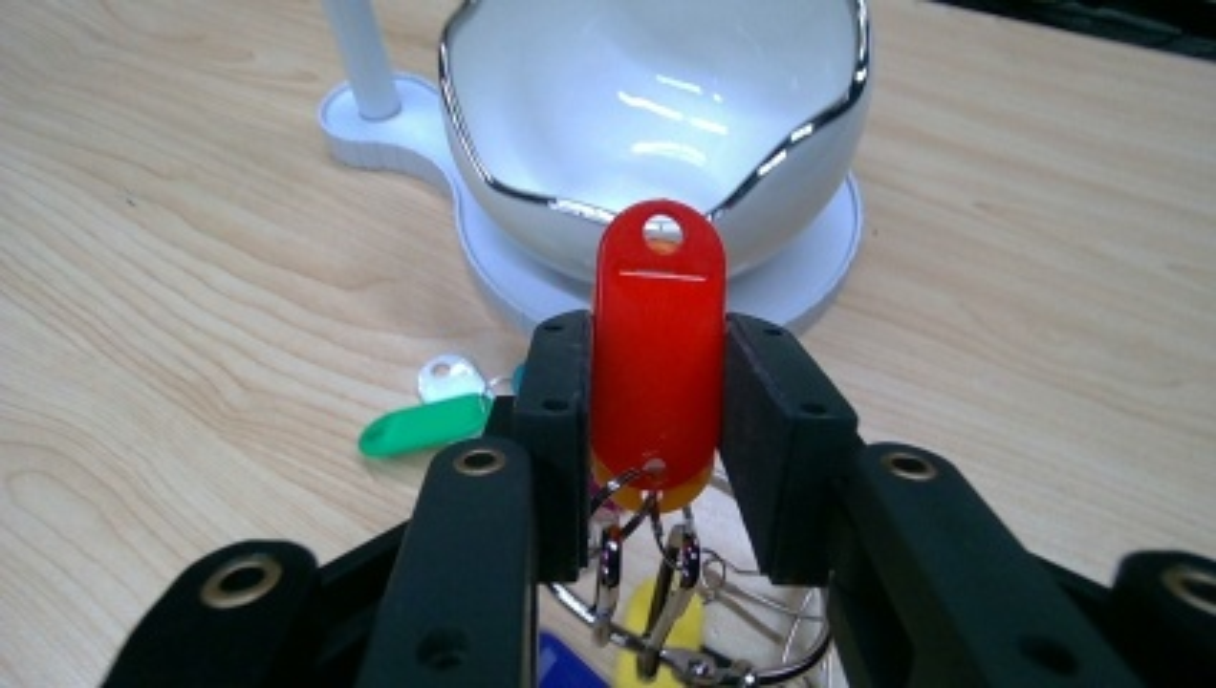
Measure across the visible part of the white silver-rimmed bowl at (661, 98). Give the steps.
Physical size ≈ 11.9 cm
Edges: (448, 140), (856, 140)
Size in the image = 856 - 448 = 408 px
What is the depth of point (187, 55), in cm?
35.8
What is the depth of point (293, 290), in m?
0.25
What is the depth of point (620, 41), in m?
0.25
